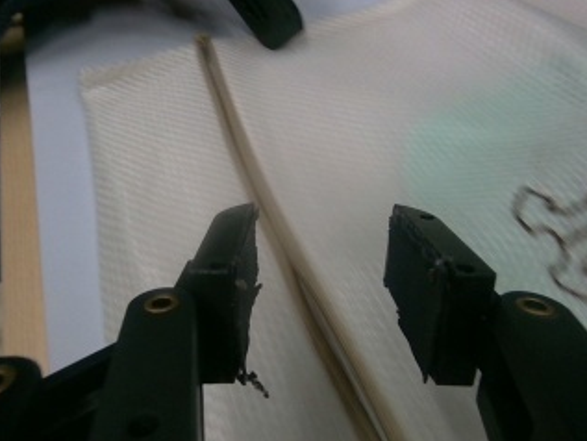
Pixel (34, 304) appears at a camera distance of 0.178 m.
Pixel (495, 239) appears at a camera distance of 0.167 m.
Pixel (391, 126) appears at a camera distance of 0.206 m.
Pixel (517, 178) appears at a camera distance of 0.183 m.
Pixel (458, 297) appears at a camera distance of 0.070 m.
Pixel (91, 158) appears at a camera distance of 0.200 m.
